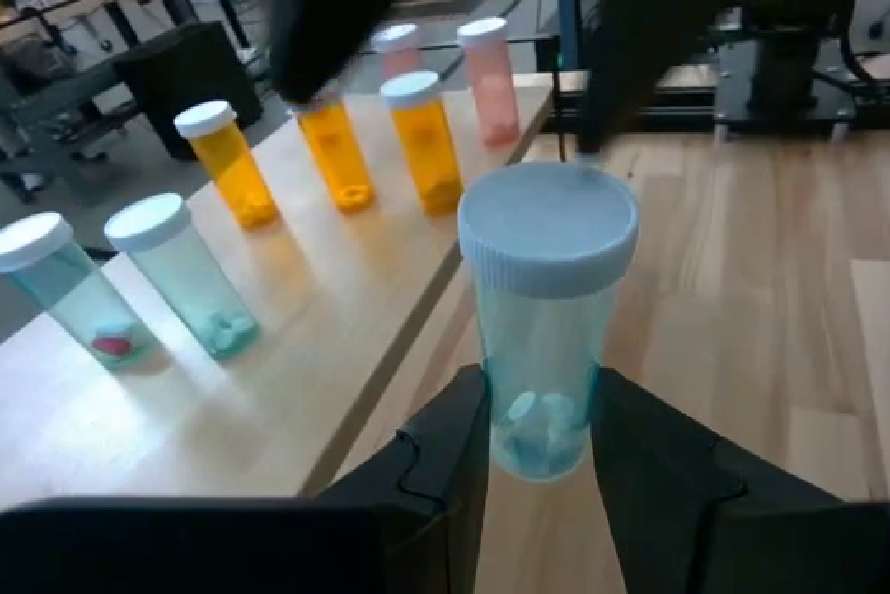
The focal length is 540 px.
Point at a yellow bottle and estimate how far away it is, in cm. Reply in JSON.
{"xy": [205, 124], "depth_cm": 25.0}
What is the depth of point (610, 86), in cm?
9.3
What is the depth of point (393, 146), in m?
0.332
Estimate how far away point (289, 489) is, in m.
0.162
